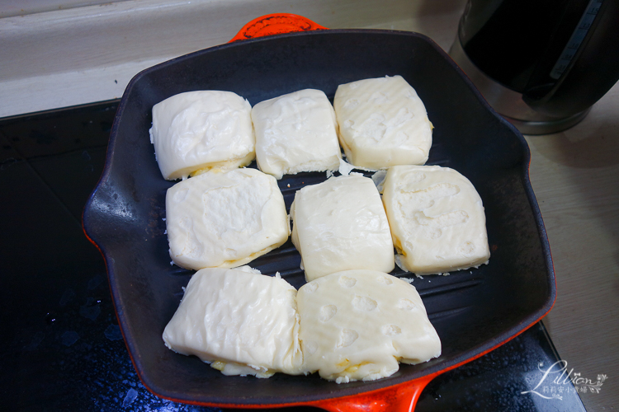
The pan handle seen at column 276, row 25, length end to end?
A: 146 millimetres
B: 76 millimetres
B
